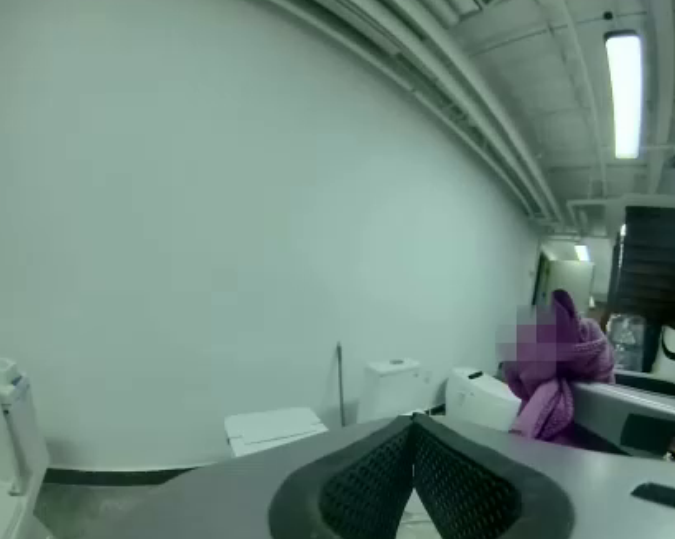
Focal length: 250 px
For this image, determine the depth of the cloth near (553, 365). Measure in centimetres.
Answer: It's 10.5cm away.
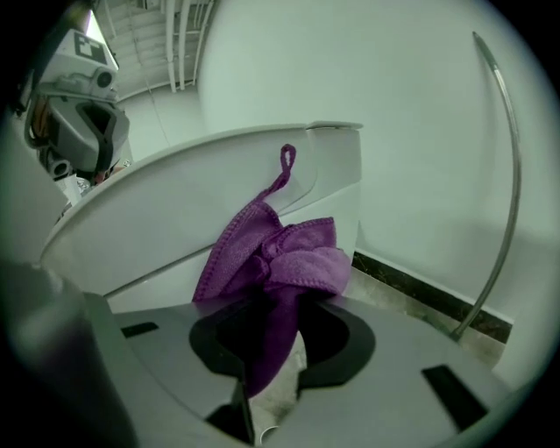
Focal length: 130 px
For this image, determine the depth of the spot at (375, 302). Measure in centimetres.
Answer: It's 38.4cm away.
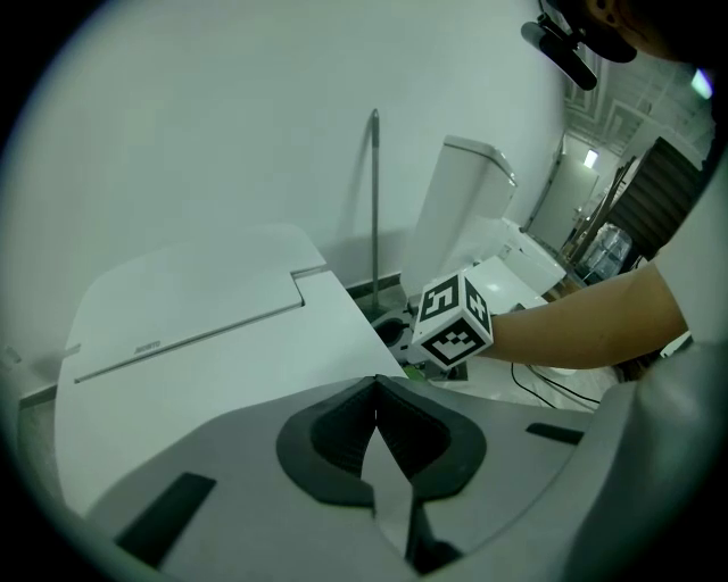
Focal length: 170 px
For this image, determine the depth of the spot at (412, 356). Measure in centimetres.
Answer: It's 20.6cm away.
